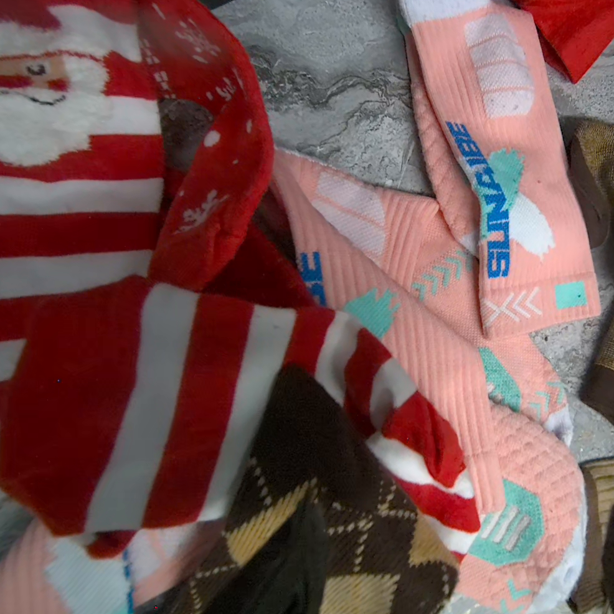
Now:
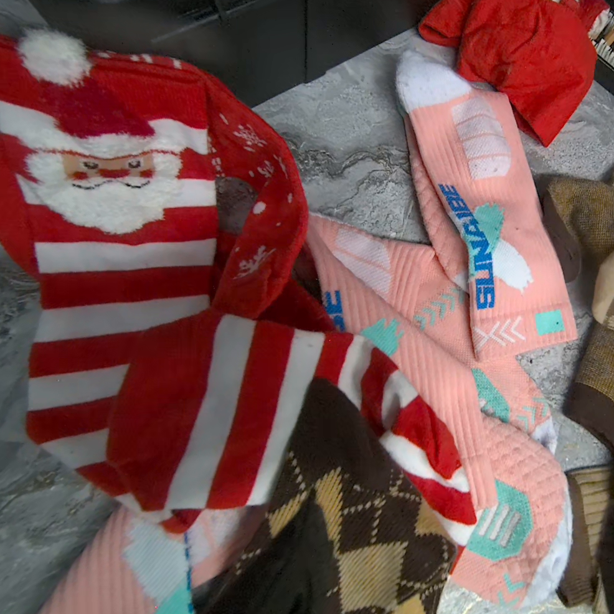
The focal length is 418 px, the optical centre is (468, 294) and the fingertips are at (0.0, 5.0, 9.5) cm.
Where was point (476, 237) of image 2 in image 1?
[491, 190]
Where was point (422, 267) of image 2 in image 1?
[423, 224]
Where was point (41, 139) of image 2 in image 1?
out of view
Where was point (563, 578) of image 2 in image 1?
[575, 588]
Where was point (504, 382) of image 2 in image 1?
[515, 363]
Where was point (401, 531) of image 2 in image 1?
[392, 561]
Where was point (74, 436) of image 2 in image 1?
out of view
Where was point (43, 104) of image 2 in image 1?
out of view
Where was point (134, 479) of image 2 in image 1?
[41, 496]
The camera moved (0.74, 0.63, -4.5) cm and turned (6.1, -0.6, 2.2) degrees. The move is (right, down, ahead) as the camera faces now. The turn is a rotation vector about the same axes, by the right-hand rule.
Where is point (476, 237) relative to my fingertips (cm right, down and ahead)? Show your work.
Match in image 1: (491, 190)
Lens distortion: small
Corrected for the turn = (491, 190) rotated by (-6.1, 0.6, -2.2) degrees = (492, 235)
Parallax in x = 492 - 476 = 16 px
Pixels from centre = 492 - 468 = 24 px
Depth = (focal length * move right - pixels from centre * move ahead) / parallax = (418 * 0.74 - 24 * (-4.5)) / 16 = (309.32 - (-108)) / 16 = 417.32 / 16 = 26.1 cm
Right of the camera ~ 0.5 cm
Down from the camera ~ -3.3 cm
Offset = (right, down, depth) - fingertips = (0.5, -3.3, 26.1) - (0.0, 5.0, 9.5) = (0.5, -8.3, 16.6) cm
Would closing now pinch that exact spot? no
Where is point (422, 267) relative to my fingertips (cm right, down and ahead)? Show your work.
Match in image 1: (423, 224)
Lens distortion: small
Corrected for the turn = (423, 224) rotated by (-6.1, 0.6, -2.2) degrees = (426, 271)
Parallax in x = 426 - 422 = 4 px, too small to triangulate
Depth ~ 27.7 cm
Right of the camera = (x - centre x) * depth / focal length = (422 - 468) * 27.7 / 418 = -3.0 cm
Down from the camera = (y - centre y) * depth / focal length = (267 - 294) * 27.7 / 418 = -1.8 cm
Offset = (right, down, depth) - fingertips = (-3.0, -1.8, 27.7) - (0.0, 5.0, 9.5) = (-3.0, -6.8, 18.2) cm
Would closing now pinch that exact spot? no
